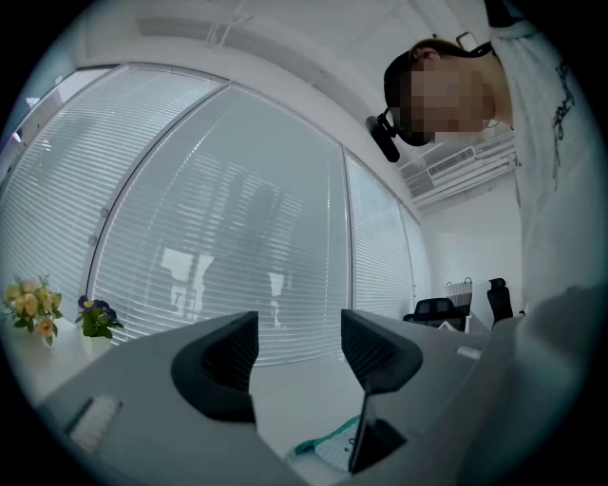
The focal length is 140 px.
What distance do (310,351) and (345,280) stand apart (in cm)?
39.3

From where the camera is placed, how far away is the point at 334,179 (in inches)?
37.53

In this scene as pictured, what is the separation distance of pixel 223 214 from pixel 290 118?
954 mm

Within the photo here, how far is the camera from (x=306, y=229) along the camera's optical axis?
0.692m

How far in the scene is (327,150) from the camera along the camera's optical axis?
1.028 metres

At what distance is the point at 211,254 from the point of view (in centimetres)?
43.4

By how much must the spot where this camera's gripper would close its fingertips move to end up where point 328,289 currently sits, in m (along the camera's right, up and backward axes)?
(0.104, -0.187, -0.555)

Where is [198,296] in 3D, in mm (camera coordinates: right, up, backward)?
(-339, -179, -377)

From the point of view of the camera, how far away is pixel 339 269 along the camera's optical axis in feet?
2.442

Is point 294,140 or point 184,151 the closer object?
point 184,151

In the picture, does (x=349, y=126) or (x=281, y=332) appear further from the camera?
(x=349, y=126)

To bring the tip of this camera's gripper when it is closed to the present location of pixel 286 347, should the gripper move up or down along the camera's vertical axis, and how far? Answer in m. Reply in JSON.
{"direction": "down", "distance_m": 0.365}

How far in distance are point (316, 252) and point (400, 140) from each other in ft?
8.360

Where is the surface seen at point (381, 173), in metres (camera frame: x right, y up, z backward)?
(0.958, 0.844, -1.580)

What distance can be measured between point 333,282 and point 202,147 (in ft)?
2.916

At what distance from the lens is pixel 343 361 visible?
0.590 m

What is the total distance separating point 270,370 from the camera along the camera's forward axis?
1.283 feet

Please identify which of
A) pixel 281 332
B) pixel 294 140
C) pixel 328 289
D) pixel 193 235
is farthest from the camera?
pixel 294 140

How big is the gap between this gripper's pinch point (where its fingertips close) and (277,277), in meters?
0.460

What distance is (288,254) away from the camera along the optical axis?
1.966ft

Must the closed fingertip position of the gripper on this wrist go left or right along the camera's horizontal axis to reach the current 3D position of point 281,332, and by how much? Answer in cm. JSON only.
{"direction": "left", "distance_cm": 9.7}

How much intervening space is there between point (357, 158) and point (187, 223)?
4.884 feet

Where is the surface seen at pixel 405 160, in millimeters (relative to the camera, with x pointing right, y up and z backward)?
(1890, 1505, -2180)

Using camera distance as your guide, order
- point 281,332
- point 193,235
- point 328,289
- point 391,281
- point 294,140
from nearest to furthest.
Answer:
point 193,235 → point 281,332 → point 328,289 → point 294,140 → point 391,281

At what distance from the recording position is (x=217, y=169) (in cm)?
51.2

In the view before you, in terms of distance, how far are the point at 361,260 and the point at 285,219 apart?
546 mm

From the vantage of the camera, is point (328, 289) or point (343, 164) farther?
point (343, 164)
